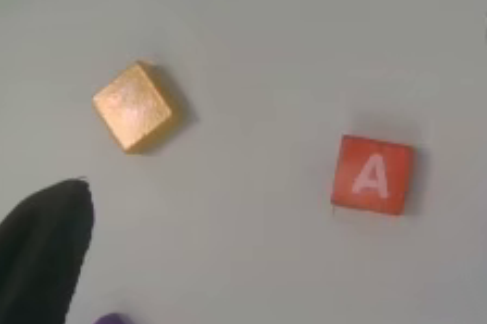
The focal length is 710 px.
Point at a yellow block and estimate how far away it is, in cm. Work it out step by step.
Position in the image: (133, 105)
Opposite edges: (114, 80), (157, 141)
Span in pixels = sqrt((157 - 114)**2 + (141 - 80)**2) = 75 px
Physical span ~ 3.3 cm
Depth = focal length * physical span / span in pixels = 710 * 3.3 / 75 = 31.2 cm
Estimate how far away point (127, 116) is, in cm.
31.3
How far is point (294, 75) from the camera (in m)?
0.32
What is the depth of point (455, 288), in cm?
31.0
